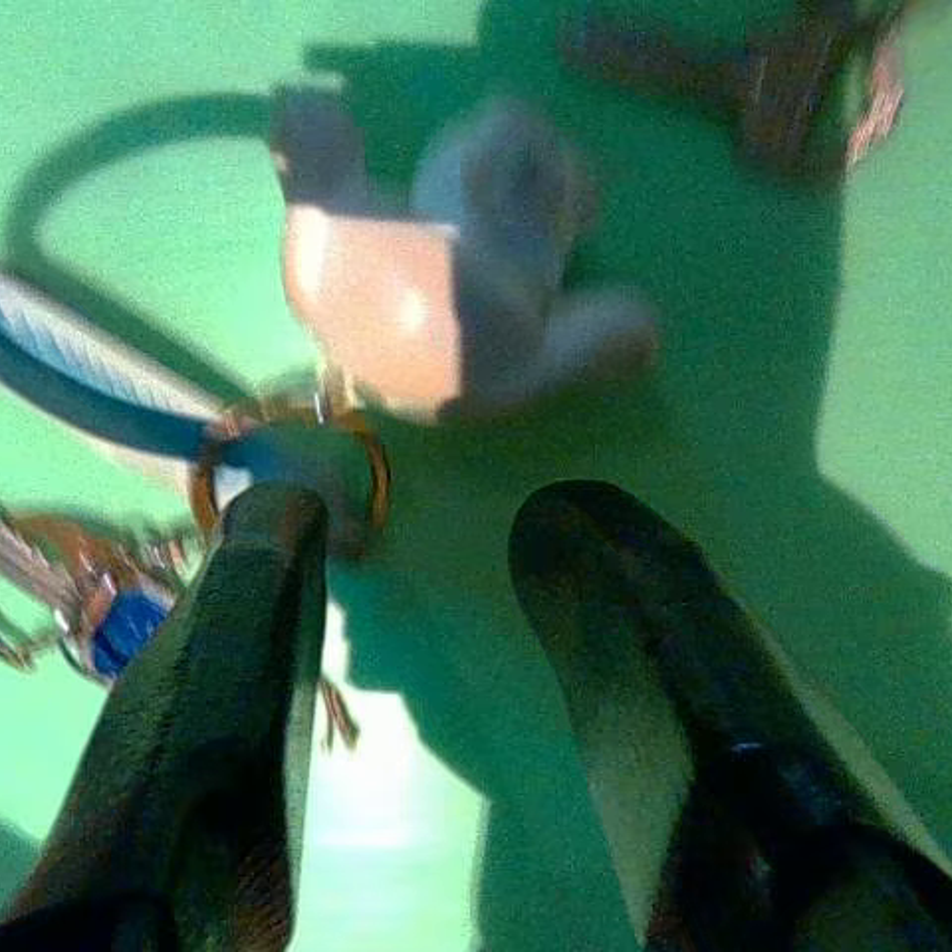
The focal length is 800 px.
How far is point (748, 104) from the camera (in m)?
0.103
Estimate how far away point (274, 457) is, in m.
0.114
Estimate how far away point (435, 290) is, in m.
0.090
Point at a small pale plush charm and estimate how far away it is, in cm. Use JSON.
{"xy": [437, 306], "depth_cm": 9.1}
